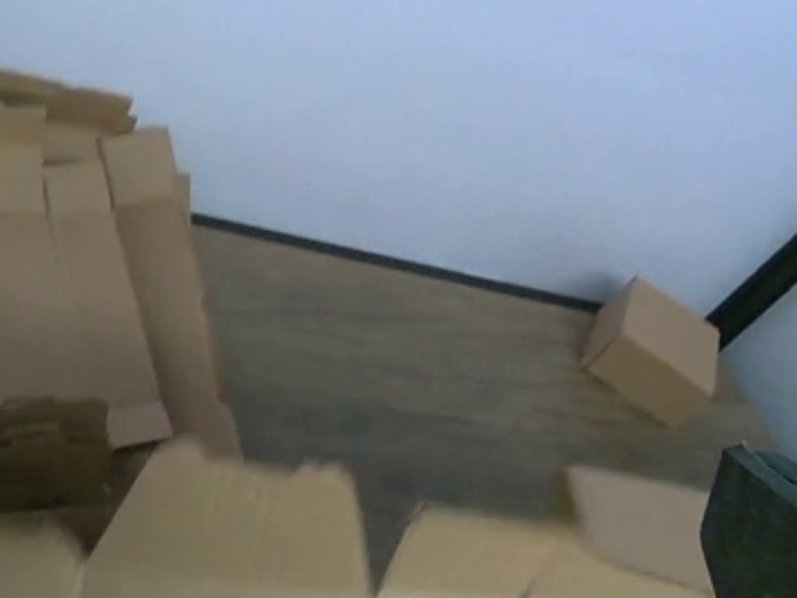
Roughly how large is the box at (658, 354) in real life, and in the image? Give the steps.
Physical size ≈ 13.1 cm
Endpoints: (598, 314), (714, 392)
Size in pixels = √((714 - 598)² + (392 - 314)²) = 140 px
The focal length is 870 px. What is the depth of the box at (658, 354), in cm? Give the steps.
Distance from the camera = focal length × physical size / size in pixels = 870 × 13.1 / 140 = 81.4 cm
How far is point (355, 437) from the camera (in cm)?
66.8
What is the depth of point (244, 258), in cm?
76.5
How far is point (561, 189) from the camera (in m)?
0.86
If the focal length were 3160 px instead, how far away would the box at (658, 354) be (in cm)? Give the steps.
Distance from the camera = focal length × physical size / size in pixels = 3160 × 13.1 / 140 = 295.7 cm
